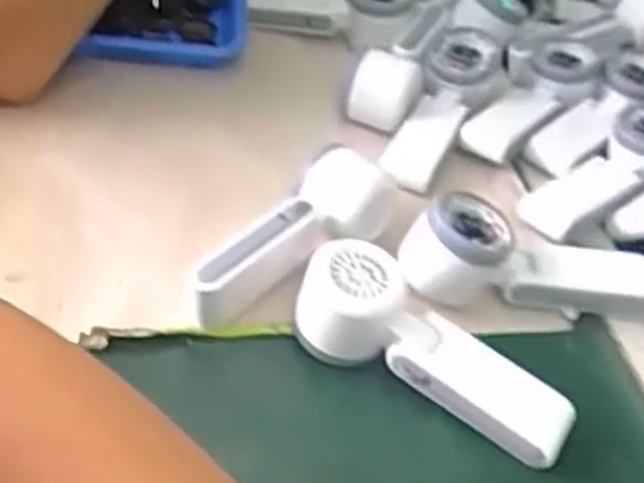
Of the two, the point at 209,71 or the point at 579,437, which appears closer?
the point at 579,437

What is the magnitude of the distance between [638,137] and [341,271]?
324 mm

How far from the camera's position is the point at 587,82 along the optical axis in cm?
76.4

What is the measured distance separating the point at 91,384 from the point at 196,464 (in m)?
0.04

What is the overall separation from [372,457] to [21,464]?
0.955 ft

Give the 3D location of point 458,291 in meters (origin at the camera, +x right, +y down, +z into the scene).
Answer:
(0.087, 0.032, 0.562)

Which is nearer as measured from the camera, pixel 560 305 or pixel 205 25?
pixel 560 305

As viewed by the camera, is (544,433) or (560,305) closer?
(544,433)

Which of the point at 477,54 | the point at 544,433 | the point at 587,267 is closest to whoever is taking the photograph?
the point at 544,433

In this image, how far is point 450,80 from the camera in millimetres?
753

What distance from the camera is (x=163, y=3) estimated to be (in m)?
0.88

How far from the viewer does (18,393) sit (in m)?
0.24

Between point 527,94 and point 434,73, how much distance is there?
3.28 inches

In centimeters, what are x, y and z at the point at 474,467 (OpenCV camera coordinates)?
(8.5, 12.7, 49.2)

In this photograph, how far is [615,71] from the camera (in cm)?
80.1

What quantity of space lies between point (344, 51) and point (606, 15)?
0.832 feet

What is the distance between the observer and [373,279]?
51.0 cm

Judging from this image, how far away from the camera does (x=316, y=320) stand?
501mm

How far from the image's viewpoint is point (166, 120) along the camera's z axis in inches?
28.88

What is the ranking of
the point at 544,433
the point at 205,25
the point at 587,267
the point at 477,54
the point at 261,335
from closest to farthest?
the point at 544,433
the point at 261,335
the point at 587,267
the point at 477,54
the point at 205,25

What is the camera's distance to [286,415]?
1.659 feet

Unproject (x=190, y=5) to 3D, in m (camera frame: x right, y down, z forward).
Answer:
(-0.130, -0.234, 0.858)

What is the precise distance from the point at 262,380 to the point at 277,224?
101mm
